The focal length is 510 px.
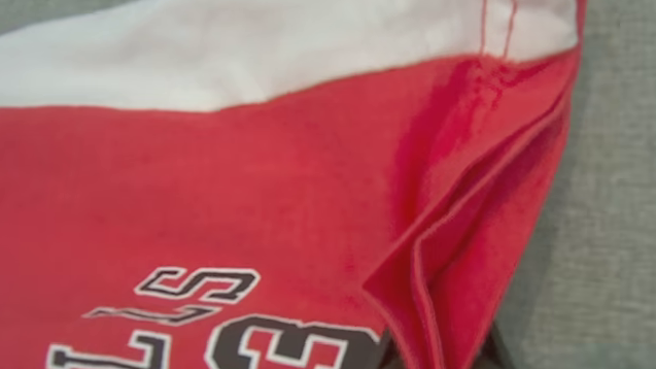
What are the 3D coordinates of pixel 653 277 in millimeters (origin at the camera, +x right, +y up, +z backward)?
(59, -16, -82)

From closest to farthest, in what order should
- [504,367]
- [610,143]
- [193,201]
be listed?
[504,367] → [610,143] → [193,201]

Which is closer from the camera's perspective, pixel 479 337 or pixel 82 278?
pixel 479 337

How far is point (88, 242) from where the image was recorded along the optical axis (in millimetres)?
139

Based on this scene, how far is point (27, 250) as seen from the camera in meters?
0.146

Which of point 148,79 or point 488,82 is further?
point 148,79

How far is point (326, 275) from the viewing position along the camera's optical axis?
106 mm

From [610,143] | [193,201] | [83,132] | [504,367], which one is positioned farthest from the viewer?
[83,132]

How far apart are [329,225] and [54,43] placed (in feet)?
0.351

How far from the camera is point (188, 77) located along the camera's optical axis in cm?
14.4

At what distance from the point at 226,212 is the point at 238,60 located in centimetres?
4.0

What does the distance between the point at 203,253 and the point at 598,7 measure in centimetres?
10.4

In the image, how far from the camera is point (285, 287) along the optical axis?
11.0cm

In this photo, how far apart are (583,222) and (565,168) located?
0.46 inches

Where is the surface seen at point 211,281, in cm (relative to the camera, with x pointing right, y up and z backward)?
(-2.6, -2.2, -11.9)

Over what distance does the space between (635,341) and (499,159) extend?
0.139ft

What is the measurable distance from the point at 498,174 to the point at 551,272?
22mm

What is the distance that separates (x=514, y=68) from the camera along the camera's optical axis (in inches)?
4.17

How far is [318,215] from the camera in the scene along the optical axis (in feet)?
0.371

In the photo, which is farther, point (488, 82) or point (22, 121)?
point (22, 121)

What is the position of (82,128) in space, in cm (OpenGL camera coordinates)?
(-6.5, 1.4, -15.3)

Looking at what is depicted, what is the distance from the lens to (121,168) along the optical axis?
142 mm

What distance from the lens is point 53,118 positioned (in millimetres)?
158
